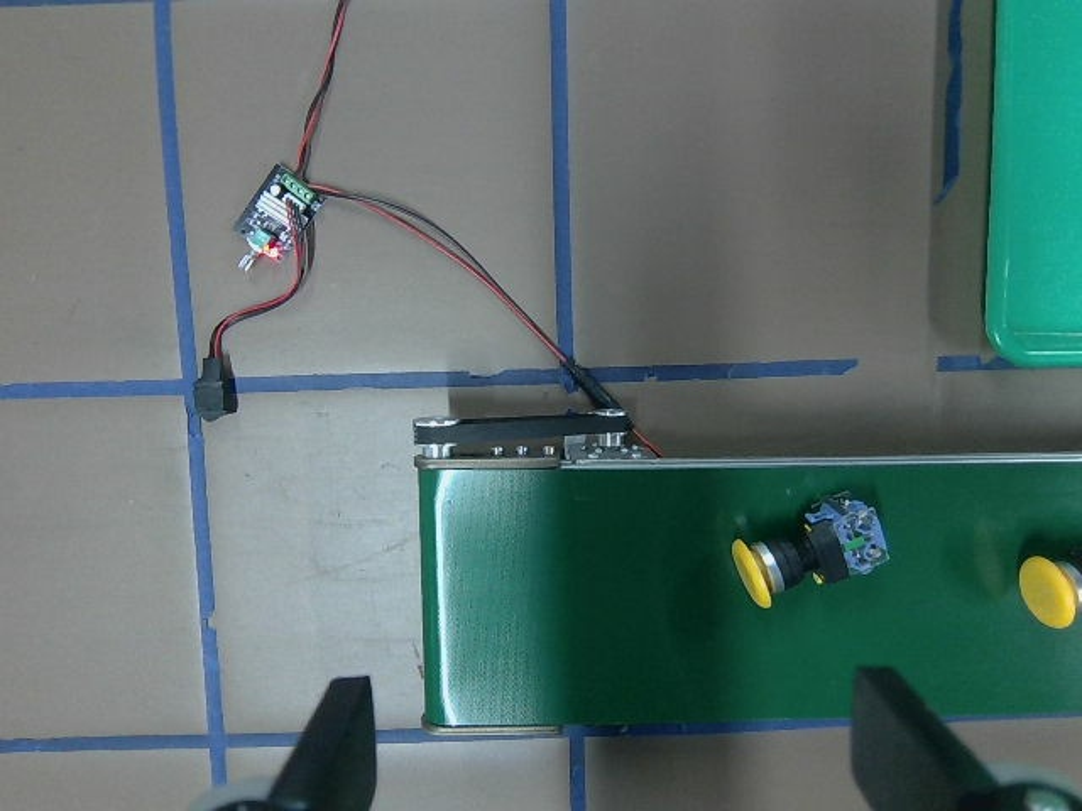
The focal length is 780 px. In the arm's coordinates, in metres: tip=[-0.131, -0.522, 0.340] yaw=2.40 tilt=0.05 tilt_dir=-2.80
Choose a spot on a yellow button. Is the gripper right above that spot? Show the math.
Yellow button: at (1050, 590)
Spot straight below the gripper: (560, 478)
Gap right in the picture ≈ 0.267 m
Gap up in the picture ≈ -0.067 m
Picture right, in the arm's axes = (cos(yaw), sin(yaw)) = (cos(2.40), sin(2.40)) = (-0.737, 0.675)
Picture up, in the arm's axes = (-sin(yaw), cos(yaw)) = (-0.675, -0.737)
Move = gap right × picture right + gap up × picture up = 0.267 × (-0.737, 0.675) + (-0.067) × (-0.675, -0.737) = (-0.152, 0.230) m
New position = tip + move = (-0.131, -0.522) + (-0.152, 0.230) = (-0.283, -0.292) m
Length of the move = √((-0.152)² + 0.230²) = 0.276 m
Lined up (within 0.02 m)? 0.276 ≥ 0.02, so no
